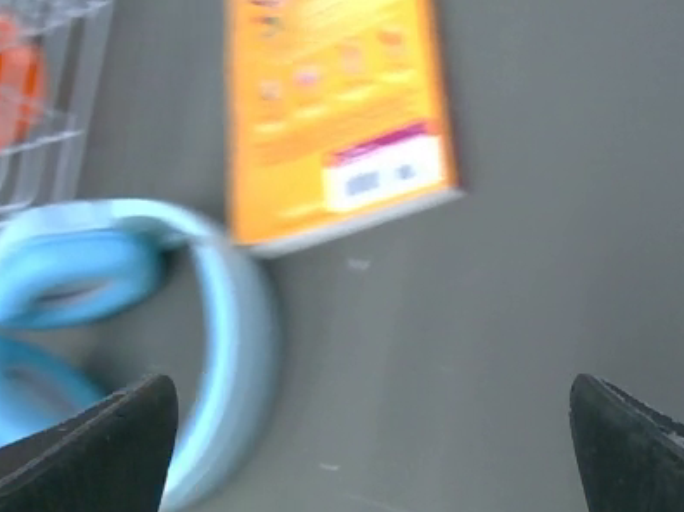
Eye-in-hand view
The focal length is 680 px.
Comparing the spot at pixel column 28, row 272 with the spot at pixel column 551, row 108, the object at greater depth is the spot at pixel column 28, row 272.
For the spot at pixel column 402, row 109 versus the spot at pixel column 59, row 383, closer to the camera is the spot at pixel column 402, row 109.
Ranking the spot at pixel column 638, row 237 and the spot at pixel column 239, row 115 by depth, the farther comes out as the spot at pixel column 239, row 115.
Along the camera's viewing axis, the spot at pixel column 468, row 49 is 36 centimeters out.
